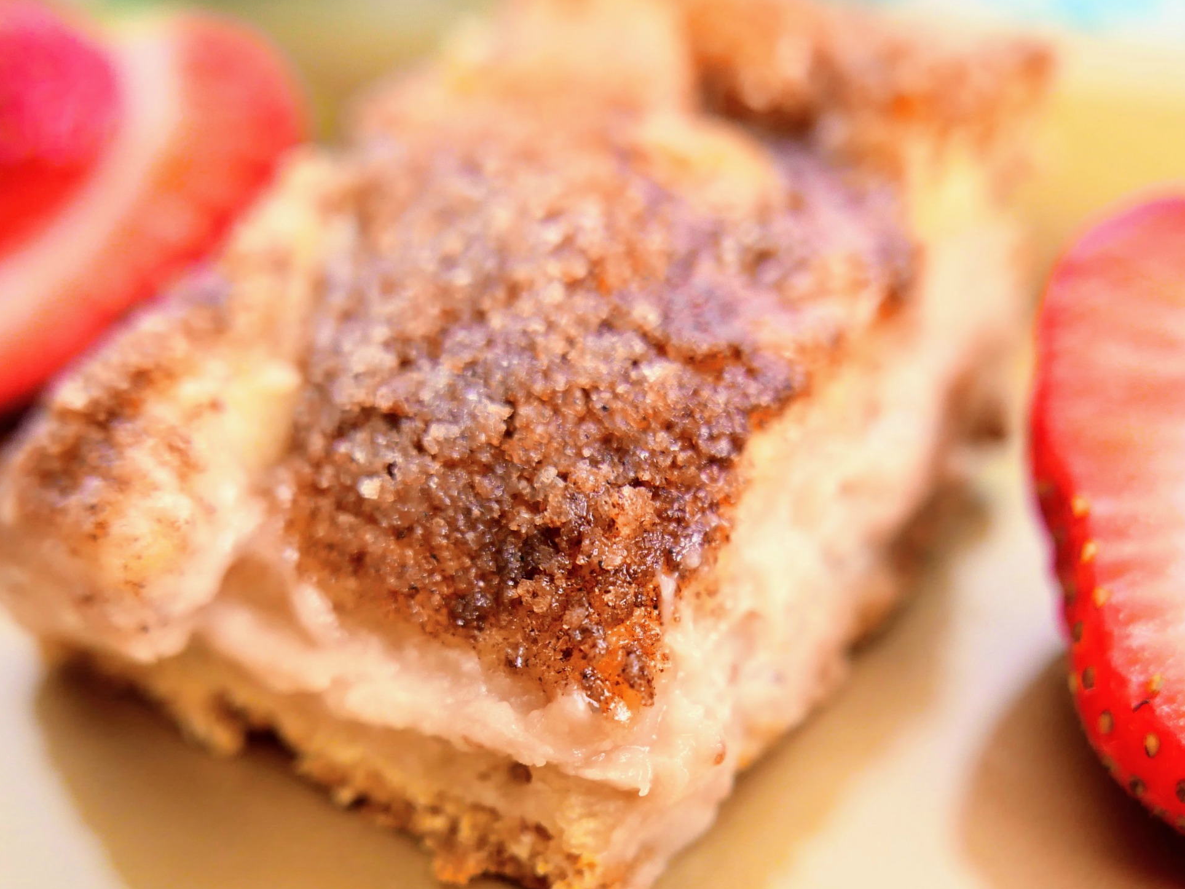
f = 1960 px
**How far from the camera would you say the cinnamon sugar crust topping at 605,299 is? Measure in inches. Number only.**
4.2

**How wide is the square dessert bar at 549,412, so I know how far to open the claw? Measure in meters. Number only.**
0.040

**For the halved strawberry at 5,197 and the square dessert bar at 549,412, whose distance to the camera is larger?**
halved strawberry

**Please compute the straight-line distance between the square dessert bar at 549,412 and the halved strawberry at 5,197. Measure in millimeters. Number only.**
55

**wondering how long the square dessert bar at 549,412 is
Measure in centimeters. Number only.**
6.0

